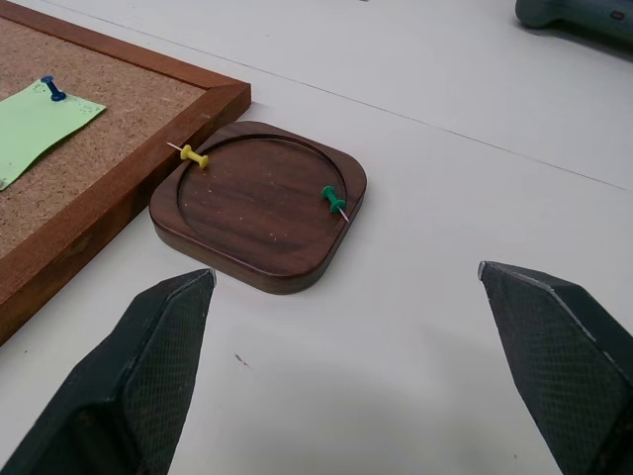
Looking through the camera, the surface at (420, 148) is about 23 centimetres away.
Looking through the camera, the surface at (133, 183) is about 18 centimetres away.
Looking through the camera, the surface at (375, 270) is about 18 centimetres away.
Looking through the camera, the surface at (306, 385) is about 14 centimetres away.
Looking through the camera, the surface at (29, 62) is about 24 centimetres away.
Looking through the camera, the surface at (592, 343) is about 6 centimetres away.
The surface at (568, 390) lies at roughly 7 centimetres from the camera.
